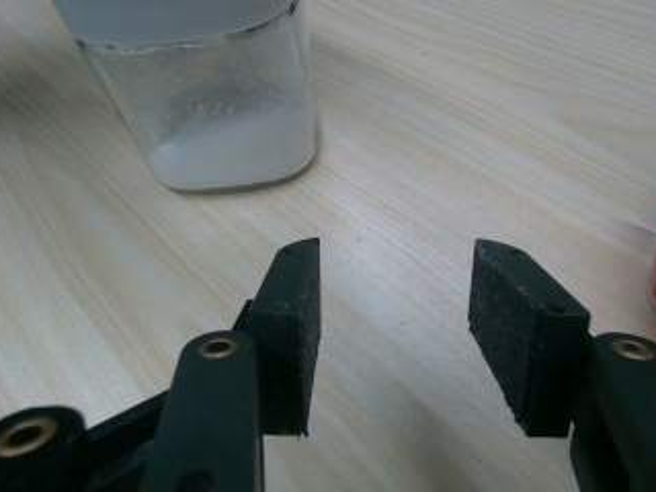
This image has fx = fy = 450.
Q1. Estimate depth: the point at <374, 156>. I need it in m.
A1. 0.193m

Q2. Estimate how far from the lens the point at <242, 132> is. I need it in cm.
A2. 18.1cm

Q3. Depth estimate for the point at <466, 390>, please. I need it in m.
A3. 0.131m

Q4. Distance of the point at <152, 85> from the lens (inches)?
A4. 6.6in

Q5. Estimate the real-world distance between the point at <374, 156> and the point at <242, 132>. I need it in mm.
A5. 56mm

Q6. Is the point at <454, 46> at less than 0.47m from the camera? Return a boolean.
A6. True

